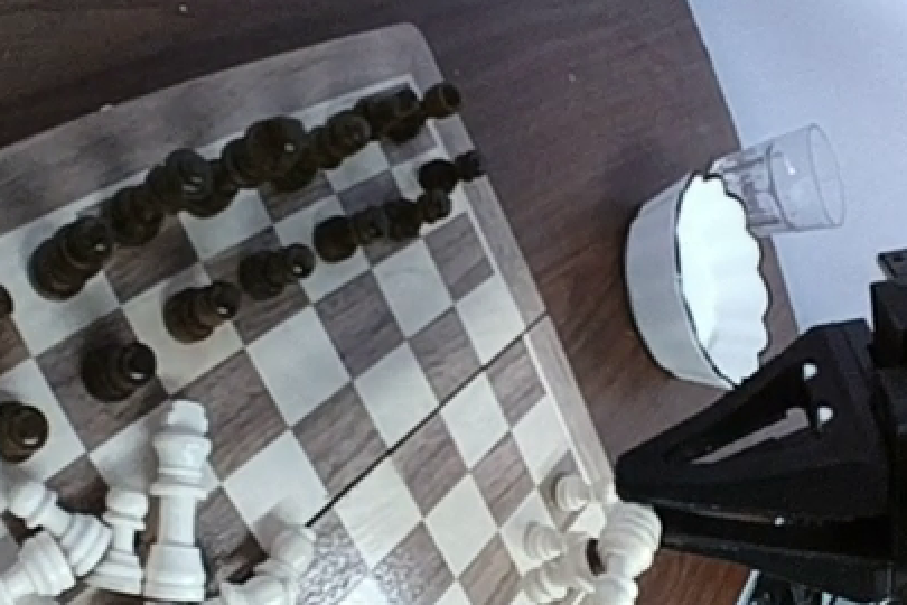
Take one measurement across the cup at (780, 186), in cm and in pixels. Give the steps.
Actual size ~ 7.2 cm
Opposite edges: (764, 141), (797, 230)
Apparent size = sqrt((797 - 764)**2 + (230 - 141)**2) = 95 px
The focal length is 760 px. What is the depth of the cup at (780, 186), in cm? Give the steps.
Distance = focal length * actual size / apparent size = 760 * 7.2 / 95 = 57.6 cm
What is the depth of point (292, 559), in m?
0.21
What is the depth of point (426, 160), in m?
0.30
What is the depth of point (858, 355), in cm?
20.3
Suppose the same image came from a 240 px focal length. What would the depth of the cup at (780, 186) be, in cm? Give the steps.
Distance = focal length * actual size / apparent size = 240 * 7.2 / 95 = 18.2 cm
